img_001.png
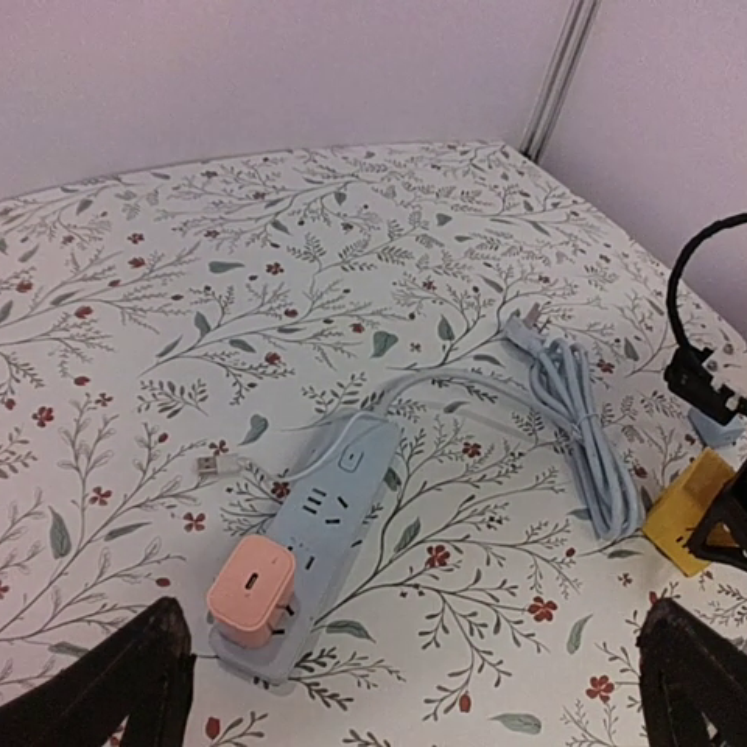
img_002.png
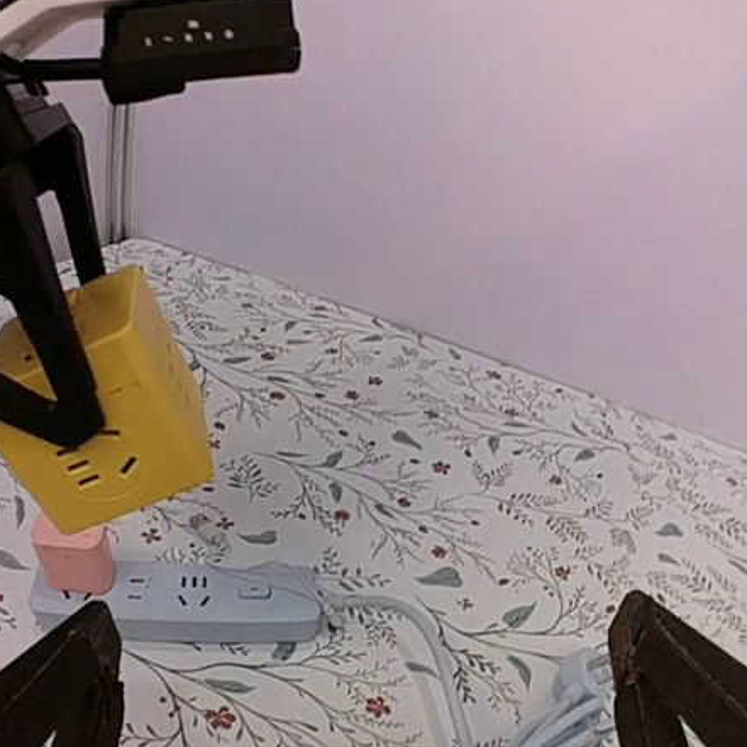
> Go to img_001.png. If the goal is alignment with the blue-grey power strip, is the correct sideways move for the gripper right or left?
left
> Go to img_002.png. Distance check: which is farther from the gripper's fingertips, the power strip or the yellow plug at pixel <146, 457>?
power strip
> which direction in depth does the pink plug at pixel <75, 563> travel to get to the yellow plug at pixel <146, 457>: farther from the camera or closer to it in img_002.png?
closer
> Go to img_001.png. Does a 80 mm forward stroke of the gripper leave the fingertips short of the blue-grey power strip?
yes
